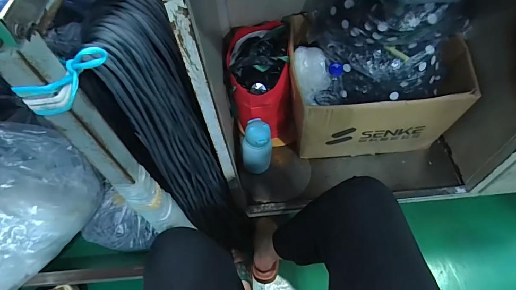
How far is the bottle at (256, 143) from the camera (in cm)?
87.3
